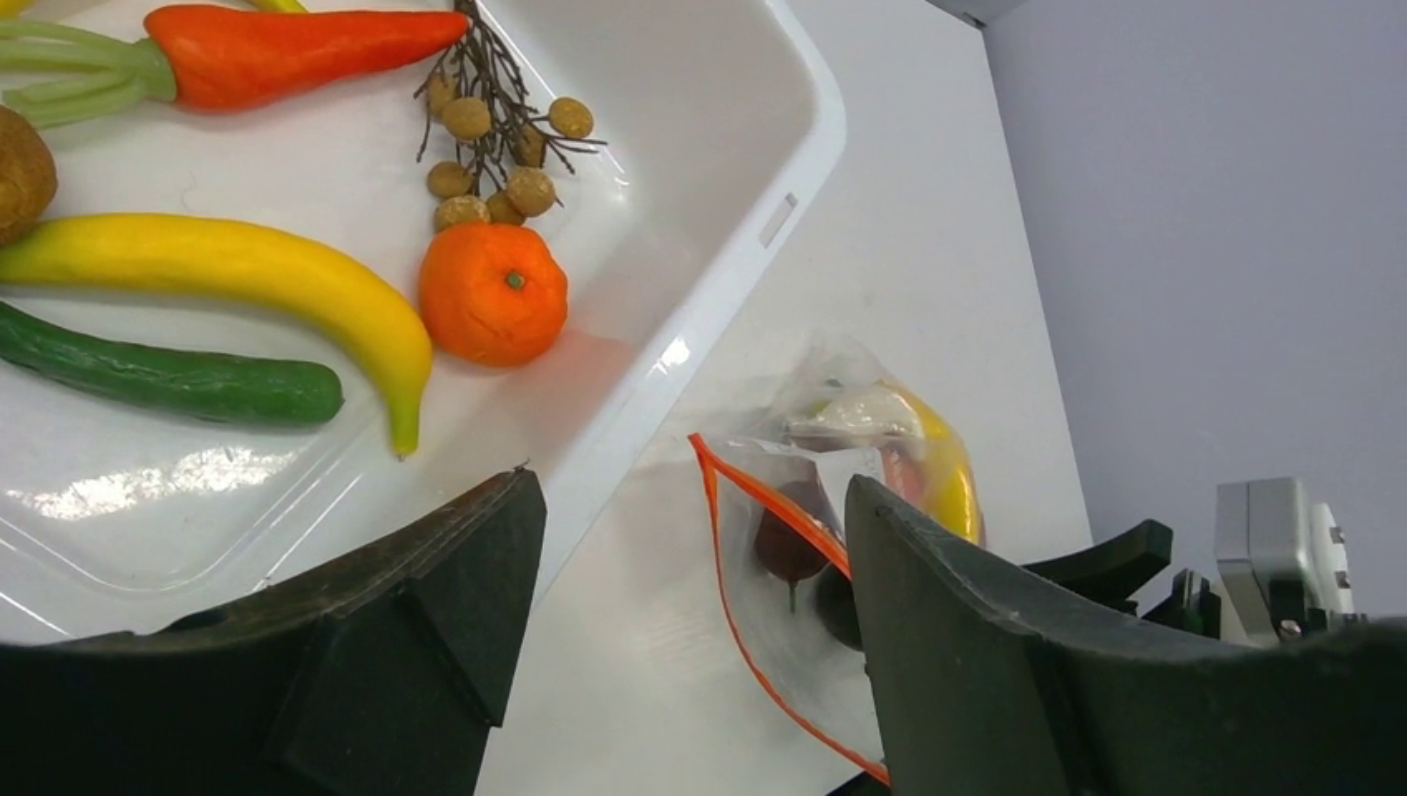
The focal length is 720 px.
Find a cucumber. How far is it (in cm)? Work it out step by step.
Pixel: (168, 378)
Endpoints: (161, 410), (172, 350)
Apparent size = √((172 - 161)² + (410 - 350)²) = 61 px
Real size ≈ 2.4 cm
Depth = focal length · real size / apparent size = 720 · 2.4 / 61 = 28.3 cm
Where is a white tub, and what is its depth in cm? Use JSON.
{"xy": [730, 251], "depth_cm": 30.8}
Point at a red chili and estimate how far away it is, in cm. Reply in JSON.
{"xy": [299, 52], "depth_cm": 31.7}
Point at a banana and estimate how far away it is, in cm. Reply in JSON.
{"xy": [248, 274], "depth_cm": 29.1}
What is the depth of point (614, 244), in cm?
44.0
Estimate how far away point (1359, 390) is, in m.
0.659
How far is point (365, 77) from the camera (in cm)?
36.3
